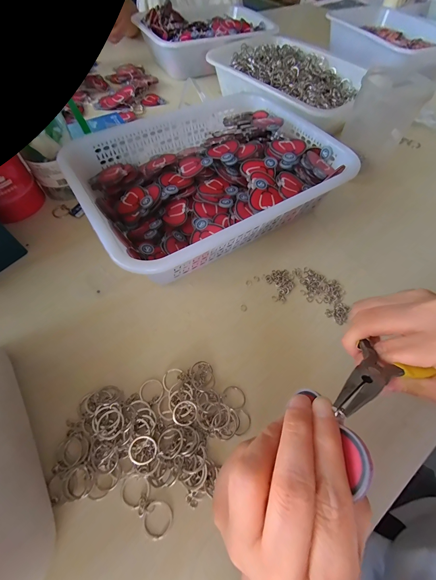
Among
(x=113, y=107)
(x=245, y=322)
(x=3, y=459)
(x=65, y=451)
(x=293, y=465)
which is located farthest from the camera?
(x=113, y=107)

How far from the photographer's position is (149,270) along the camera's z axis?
9.76 inches

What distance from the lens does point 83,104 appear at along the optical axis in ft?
1.820

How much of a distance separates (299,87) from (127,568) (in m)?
0.749

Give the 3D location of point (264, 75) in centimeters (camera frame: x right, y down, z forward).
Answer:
(9.4, -43.9, 50.9)

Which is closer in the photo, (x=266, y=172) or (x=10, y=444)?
(x=10, y=444)

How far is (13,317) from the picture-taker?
0.292 meters

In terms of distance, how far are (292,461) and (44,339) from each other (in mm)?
288

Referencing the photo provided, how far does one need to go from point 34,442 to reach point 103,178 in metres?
0.327

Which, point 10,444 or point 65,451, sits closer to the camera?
point 10,444

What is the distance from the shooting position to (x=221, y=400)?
254mm

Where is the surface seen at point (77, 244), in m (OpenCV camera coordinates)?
(-0.195, -0.063, 0.346)

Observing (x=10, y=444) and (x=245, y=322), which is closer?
(x=10, y=444)

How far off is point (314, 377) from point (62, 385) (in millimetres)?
266

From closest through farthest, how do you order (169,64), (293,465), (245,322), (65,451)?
(293,465) < (65,451) < (245,322) < (169,64)

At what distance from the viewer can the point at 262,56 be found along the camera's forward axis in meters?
0.528

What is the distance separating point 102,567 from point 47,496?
0.070 m

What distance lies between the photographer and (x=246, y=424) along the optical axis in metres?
0.247

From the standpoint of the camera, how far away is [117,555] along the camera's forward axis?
0.655ft

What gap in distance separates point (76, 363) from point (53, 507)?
0.403 ft

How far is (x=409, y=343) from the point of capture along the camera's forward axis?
0.157 m

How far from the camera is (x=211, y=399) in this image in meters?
0.253

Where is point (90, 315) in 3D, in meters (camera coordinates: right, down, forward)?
(-0.155, 0.031, 0.303)
